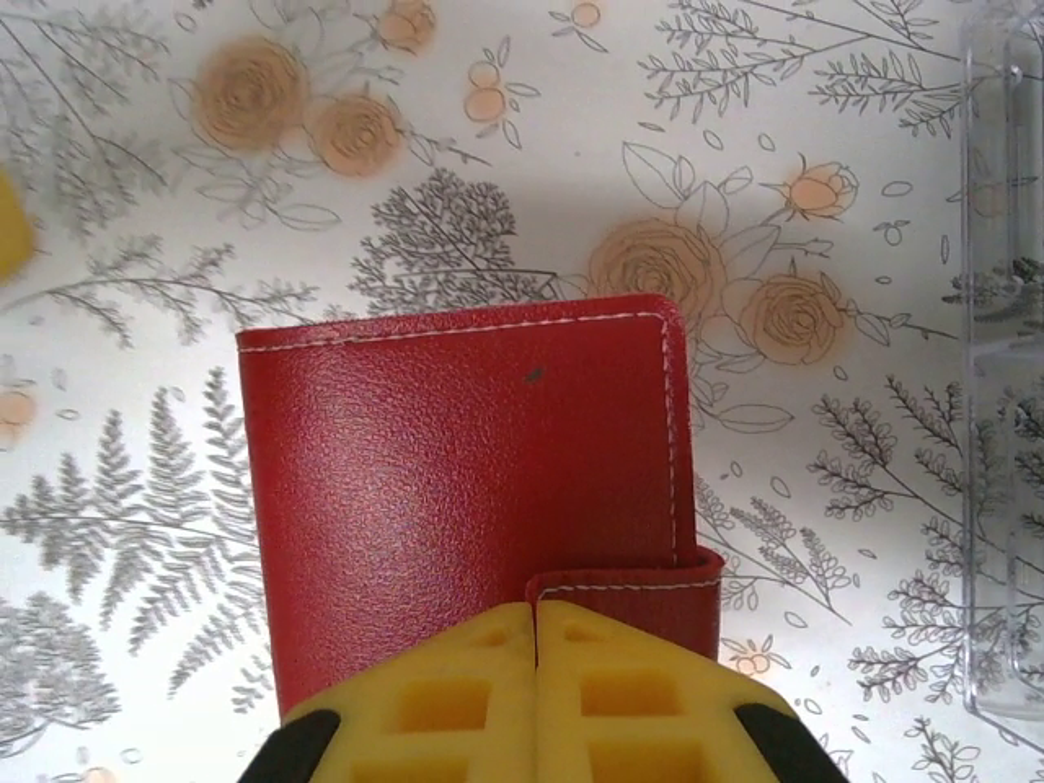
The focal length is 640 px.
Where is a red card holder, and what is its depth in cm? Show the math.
Location: (462, 464)
Edge pixels: (259, 523), (691, 473)
Span in the image = sqrt((691 - 259)^2 + (523 - 473)^2) = 435 px
Physical span: about 7.2 cm
Distance = focal length * physical span / span in the image = 640 * 7.2 / 435 = 10.6 cm
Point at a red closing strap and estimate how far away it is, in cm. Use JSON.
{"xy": [664, 602], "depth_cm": 9.7}
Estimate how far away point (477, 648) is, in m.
0.077
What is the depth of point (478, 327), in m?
0.100
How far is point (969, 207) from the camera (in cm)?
18.1
